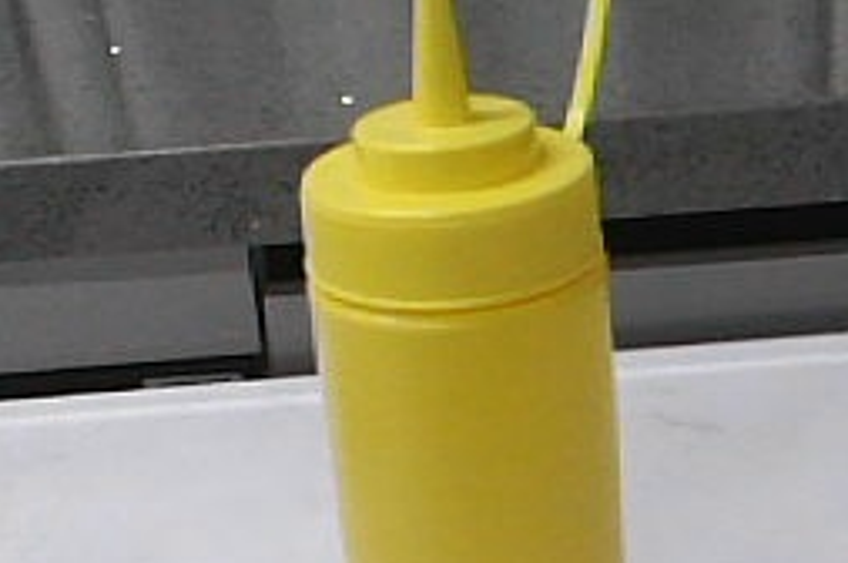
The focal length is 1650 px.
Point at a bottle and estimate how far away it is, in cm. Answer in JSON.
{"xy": [457, 273], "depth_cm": 31.4}
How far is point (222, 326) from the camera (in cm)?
64.0
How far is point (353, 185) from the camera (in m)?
0.33
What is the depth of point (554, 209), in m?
0.32
